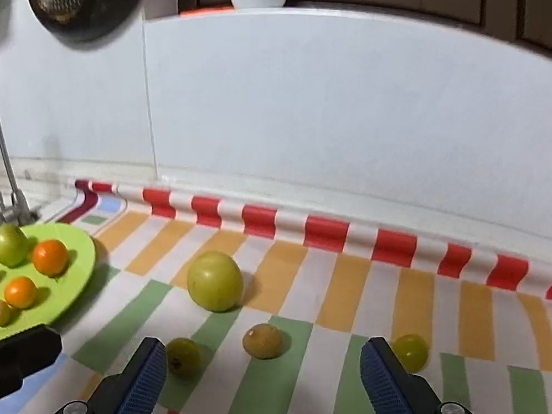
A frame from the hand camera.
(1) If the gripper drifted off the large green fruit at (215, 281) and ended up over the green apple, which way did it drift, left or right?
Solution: left
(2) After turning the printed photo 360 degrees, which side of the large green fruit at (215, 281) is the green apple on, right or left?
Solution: left
